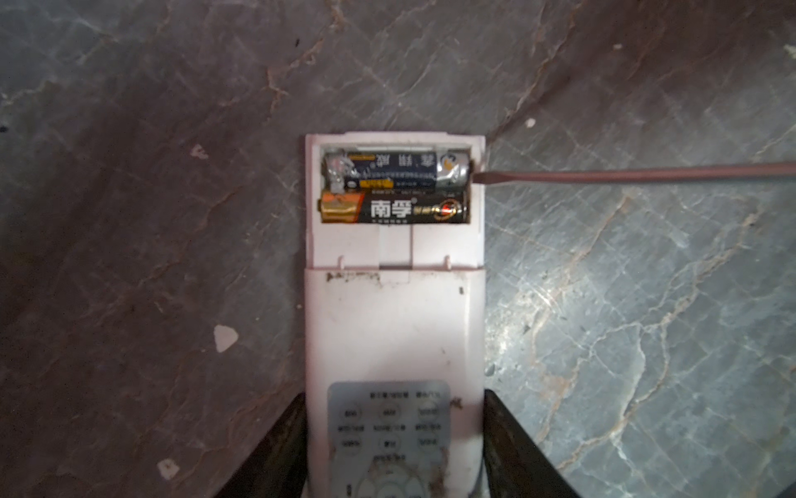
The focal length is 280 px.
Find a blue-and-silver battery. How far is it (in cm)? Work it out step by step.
Pixel: (438, 170)
Edges: (325, 172), (470, 170)
Span in the image = sqrt((470 - 325)^2 + (172 - 170)^2) = 145 px
Real span: about 4.4 cm
Distance from the camera = focal length * real span / span in the image = 280 * 4.4 / 145 = 8.5 cm
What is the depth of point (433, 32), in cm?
9.5
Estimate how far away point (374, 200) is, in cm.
8.4
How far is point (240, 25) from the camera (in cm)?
9.3
